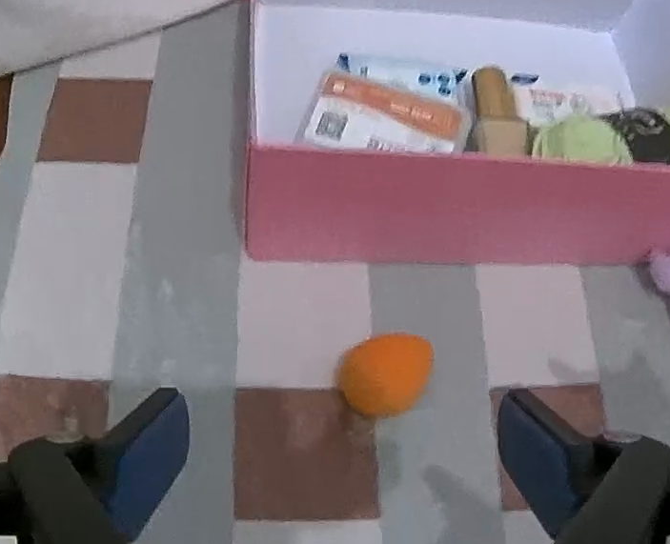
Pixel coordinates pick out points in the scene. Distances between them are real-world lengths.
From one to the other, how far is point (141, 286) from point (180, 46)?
0.18 m

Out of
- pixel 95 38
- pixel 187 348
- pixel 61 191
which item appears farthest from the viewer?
pixel 95 38

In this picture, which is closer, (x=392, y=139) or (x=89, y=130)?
(x=392, y=139)

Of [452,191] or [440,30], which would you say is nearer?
[452,191]

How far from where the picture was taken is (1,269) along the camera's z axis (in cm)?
36.6

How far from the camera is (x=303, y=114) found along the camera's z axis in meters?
0.43

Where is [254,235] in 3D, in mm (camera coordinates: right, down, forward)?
(-41, -19, 365)

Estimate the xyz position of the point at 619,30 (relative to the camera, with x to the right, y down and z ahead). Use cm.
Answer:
(21.9, -18.3, 49.4)

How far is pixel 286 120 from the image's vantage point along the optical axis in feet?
1.42

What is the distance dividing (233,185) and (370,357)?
139 millimetres

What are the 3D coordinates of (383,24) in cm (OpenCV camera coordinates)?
(3.4, -17.4, 47.8)

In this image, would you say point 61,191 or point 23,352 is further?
point 61,191

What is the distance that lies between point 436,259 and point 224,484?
0.558 ft

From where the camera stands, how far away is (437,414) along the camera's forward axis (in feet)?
1.19

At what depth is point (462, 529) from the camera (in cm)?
33.6

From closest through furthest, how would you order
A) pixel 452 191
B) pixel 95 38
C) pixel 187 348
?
pixel 452 191
pixel 187 348
pixel 95 38

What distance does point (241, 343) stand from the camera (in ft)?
1.20

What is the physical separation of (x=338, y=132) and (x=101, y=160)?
0.477 ft

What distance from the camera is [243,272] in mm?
386

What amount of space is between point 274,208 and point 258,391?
3.66 inches

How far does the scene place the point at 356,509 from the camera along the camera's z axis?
33.5cm

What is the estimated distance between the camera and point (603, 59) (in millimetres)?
493

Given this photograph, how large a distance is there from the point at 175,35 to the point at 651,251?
34.1cm
